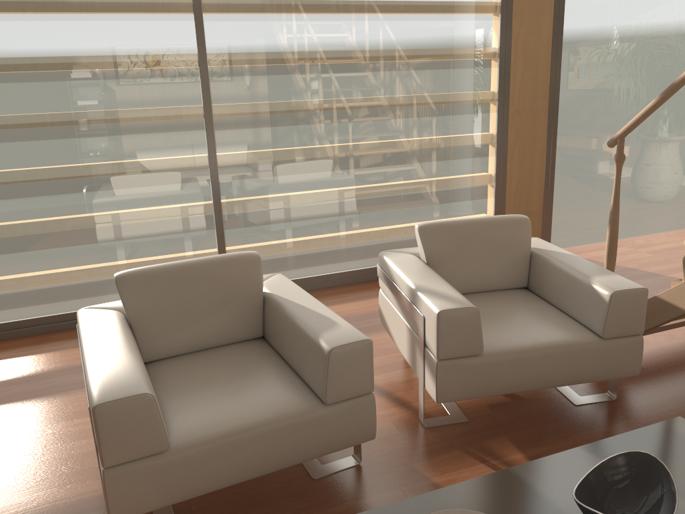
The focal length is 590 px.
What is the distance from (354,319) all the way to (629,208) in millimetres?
2933

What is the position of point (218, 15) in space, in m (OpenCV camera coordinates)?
(-0.74, -1.44, 3.55)

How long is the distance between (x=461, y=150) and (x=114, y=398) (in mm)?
3332

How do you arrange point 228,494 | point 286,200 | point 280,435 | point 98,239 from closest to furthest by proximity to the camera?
point 280,435 < point 228,494 < point 98,239 < point 286,200

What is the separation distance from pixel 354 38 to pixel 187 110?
3.89 ft

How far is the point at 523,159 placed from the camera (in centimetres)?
459

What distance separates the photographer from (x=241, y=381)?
82.4 inches

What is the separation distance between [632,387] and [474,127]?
2288 mm

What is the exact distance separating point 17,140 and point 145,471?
2.43 meters

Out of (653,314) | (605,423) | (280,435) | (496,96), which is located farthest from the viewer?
(496,96)

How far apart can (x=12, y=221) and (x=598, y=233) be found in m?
4.41

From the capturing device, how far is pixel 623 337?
2395mm

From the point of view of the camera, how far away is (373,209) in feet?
13.9

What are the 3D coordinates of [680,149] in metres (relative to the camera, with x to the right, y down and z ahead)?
(2.95, -0.94, 5.17)

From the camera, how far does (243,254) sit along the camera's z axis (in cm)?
246

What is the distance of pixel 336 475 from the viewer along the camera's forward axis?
7.23ft

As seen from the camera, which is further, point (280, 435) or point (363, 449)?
point (363, 449)

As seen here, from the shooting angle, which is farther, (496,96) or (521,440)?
(496,96)

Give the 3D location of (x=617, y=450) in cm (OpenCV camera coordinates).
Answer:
(83, 58, 179)

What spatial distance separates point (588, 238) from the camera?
16.5 ft

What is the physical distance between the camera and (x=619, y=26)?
462cm

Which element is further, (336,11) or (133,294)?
(336,11)

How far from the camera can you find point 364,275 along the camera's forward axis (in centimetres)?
434
